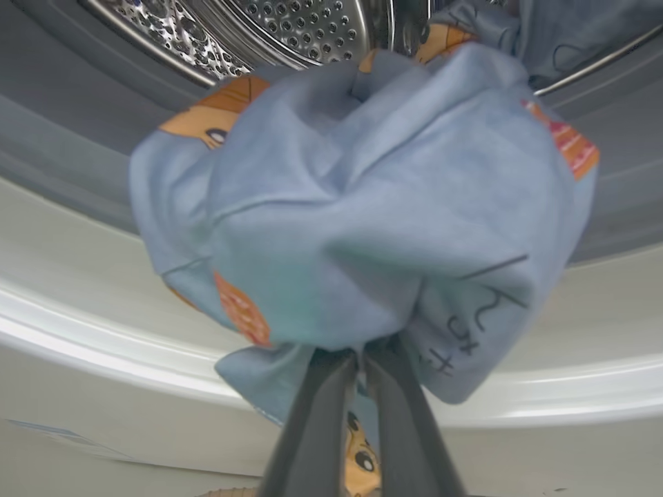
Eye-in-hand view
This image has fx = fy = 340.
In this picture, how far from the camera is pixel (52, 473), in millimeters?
337 mm
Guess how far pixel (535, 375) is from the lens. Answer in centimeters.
15.2 cm
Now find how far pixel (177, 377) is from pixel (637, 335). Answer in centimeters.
20.5 cm
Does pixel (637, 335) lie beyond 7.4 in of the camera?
no
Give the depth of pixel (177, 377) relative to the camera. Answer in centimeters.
16.3 cm
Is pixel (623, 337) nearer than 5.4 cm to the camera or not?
no
